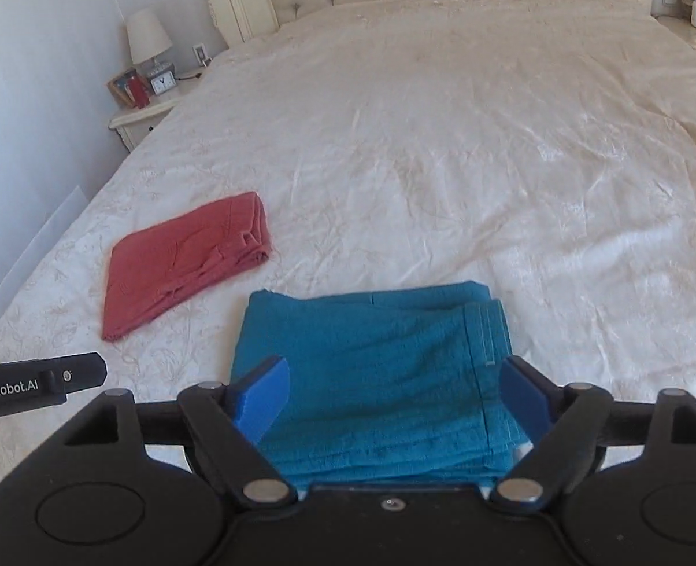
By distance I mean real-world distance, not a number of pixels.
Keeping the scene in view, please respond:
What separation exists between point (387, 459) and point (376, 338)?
0.141 meters

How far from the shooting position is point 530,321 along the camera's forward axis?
1.481 feet

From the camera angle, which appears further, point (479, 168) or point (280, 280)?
point (479, 168)

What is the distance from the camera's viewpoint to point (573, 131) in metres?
0.682

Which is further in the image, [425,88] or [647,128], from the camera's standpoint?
[425,88]

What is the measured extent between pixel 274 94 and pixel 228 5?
2.873ft

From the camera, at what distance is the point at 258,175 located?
82.4 centimetres

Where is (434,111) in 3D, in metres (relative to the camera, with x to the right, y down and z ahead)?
(0.176, -0.358, 0.842)

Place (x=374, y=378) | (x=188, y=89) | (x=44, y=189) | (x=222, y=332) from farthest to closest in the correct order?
(x=188, y=89) → (x=44, y=189) → (x=222, y=332) → (x=374, y=378)

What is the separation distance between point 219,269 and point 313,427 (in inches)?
12.45

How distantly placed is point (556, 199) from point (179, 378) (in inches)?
22.84

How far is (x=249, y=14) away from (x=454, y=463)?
6.131 feet

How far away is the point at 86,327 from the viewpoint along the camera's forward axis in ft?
2.106

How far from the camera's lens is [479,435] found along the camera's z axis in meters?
0.345

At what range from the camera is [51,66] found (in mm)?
1331

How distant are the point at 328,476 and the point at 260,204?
0.503m

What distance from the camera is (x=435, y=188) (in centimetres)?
65.9

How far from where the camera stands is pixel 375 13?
1295 mm

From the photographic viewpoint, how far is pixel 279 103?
3.456 feet

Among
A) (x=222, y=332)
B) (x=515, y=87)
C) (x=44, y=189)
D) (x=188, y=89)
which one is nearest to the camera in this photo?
(x=222, y=332)

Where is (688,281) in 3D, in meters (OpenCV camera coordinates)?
(0.409, 0.003, 0.405)

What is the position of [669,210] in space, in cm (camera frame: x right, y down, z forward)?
(45.5, -10.0, 48.5)

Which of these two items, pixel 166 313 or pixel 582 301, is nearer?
pixel 582 301
